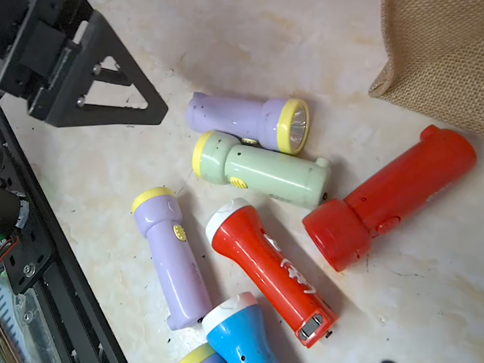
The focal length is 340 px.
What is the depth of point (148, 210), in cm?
32.2
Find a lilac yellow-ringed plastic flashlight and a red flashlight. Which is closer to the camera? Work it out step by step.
Lilac yellow-ringed plastic flashlight: pixel (155, 209), depth ≈ 32.1 cm
Red flashlight: pixel (345, 223), depth ≈ 24.3 cm
Comparison: 24.3 < 32.1
Answer: red flashlight
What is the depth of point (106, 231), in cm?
39.6
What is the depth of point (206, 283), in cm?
32.0
